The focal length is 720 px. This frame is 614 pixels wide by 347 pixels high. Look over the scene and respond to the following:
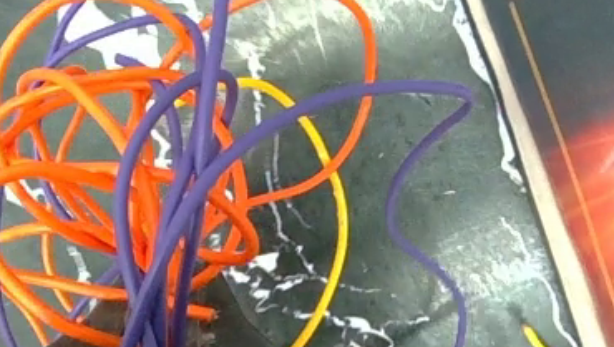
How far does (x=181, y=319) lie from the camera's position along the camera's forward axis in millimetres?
103

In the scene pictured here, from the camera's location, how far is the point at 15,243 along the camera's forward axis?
221 mm

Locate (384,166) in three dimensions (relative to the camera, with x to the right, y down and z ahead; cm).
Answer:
(2.1, -0.2, 21.2)

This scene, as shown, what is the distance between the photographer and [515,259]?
0.215m

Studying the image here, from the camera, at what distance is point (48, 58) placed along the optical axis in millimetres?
207

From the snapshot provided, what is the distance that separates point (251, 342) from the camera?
0.097 metres

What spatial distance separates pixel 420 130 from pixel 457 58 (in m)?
0.022

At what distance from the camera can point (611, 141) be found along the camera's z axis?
0.631 feet

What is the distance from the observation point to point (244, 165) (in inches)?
8.40

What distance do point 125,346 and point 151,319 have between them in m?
0.010

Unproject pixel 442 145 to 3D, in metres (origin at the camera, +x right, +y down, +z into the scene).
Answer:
(0.037, -0.008, 0.211)

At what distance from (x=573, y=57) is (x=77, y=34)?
0.137m

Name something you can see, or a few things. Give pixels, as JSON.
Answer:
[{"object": "orange-purple cables", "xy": [151, 178]}]

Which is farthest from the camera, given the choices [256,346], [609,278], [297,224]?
[297,224]

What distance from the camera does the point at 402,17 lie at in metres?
0.205

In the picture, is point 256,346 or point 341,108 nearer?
point 256,346

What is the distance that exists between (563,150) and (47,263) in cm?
15.1

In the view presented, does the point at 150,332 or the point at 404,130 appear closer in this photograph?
the point at 150,332
